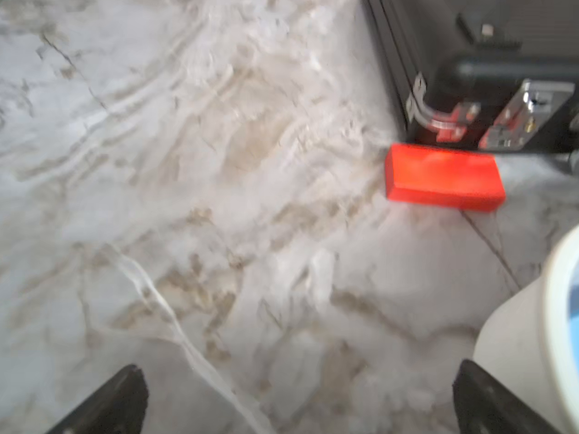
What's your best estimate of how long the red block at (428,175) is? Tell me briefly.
Around 6.3 cm long.
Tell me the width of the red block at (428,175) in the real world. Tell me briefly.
Somewhere near 3.1 cm.
